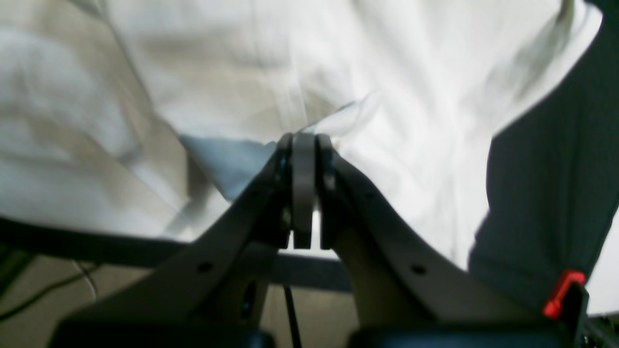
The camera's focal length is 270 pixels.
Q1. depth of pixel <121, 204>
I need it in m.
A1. 0.151 m

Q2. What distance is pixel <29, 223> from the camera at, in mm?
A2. 144 mm

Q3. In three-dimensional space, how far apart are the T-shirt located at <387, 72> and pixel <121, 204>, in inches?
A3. 6.8 in

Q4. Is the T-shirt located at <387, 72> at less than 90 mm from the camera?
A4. no

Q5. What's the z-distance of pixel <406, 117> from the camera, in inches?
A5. 6.6 in

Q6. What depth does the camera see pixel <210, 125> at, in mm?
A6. 146 mm

